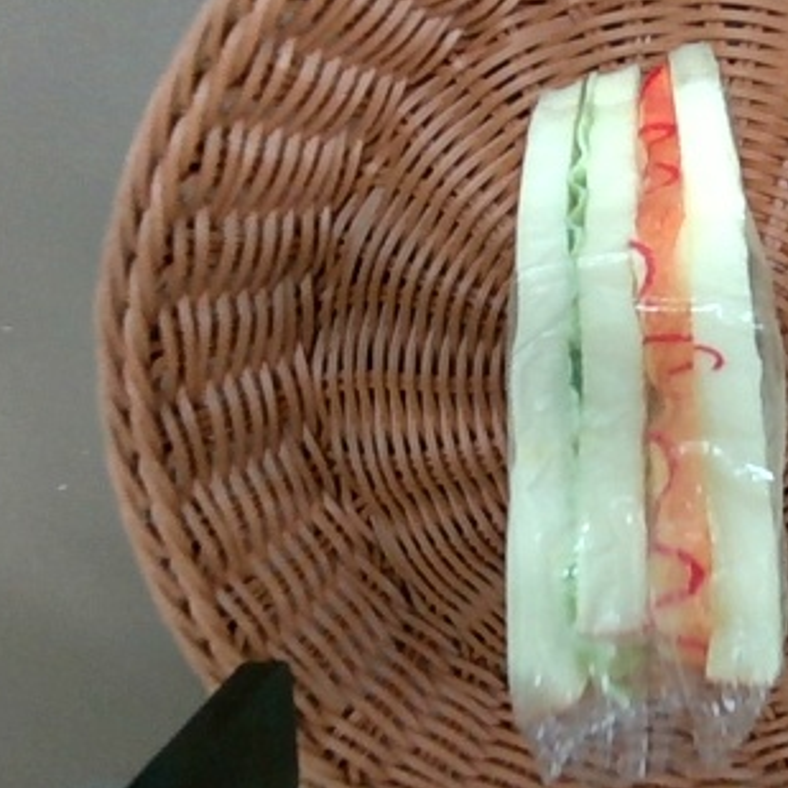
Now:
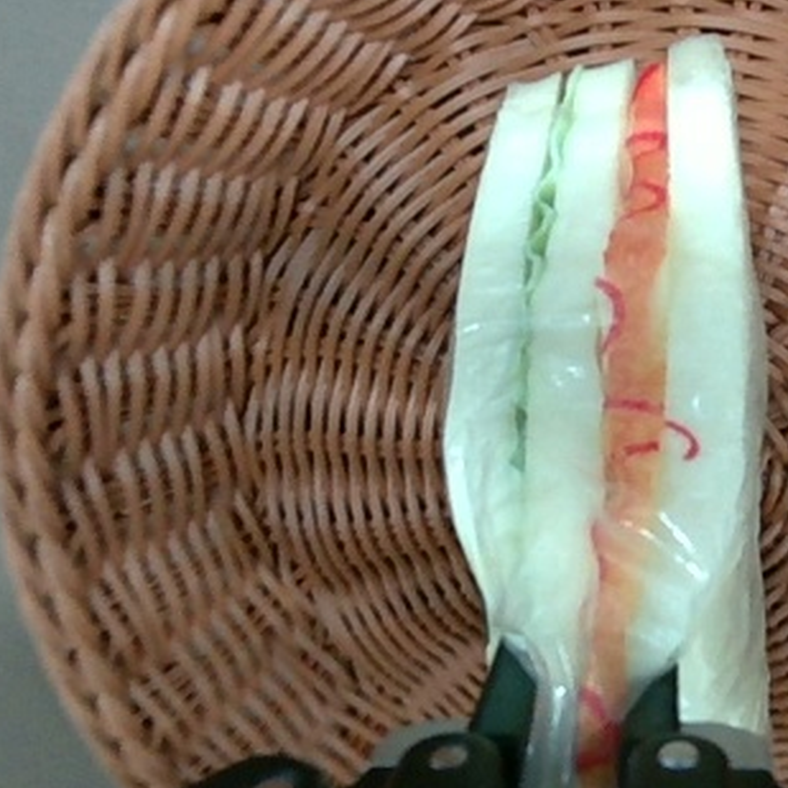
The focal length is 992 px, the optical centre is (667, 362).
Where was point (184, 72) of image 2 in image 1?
[275, 42]
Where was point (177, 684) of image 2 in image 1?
[256, 594]
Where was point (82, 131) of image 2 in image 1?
[187, 94]
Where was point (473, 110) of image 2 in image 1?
[520, 79]
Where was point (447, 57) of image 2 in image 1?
[497, 32]
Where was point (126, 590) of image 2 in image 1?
[213, 508]
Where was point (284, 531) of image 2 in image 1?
[346, 463]
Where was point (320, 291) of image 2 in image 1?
[382, 243]
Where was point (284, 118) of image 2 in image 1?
[355, 85]
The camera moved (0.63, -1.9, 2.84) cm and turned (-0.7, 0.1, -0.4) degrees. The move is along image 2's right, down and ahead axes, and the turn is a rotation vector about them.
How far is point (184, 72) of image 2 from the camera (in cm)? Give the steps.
Same point in image 1: (275, 42)
Lens distortion: small
With the camera's turn undone = (275, 42) rotated by (0.7, -0.1, 0.4) degrees = (274, 26)
Disparity in x = 274 − 184 = 90 px
Pixels from centre = 274 − 667 = -393 px
Depth = (focal length × move right − pixels from centre × move ahead) ÷ disparity = (992 × 0.63 − (-393) × 2.84) ÷ 90 = (624.96 − (-1116.12)) ÷ 90 = 1741.08 ÷ 90 = 19.3 cm
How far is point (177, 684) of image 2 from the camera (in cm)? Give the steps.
Same point in image 1: (256, 594)
Lens distortion: small
With the camera's turn undone = (256, 594) rotated by (0.7, -0.1, 0.4) degrees = (254, 579)
Disparity in y = 579 − 684 = -105 px
Pixels from centre = 579 − 362 = 217 px
Depth = (focal length × move down − pixels from centre × move ahead) ÷ disparity = (992 × (-1.9) − 217 × 2.84) ÷ (-105) = (-1884.8 − 616.28) ÷ (-105) = -2501.08 ÷ (-105) = 23.8 cm
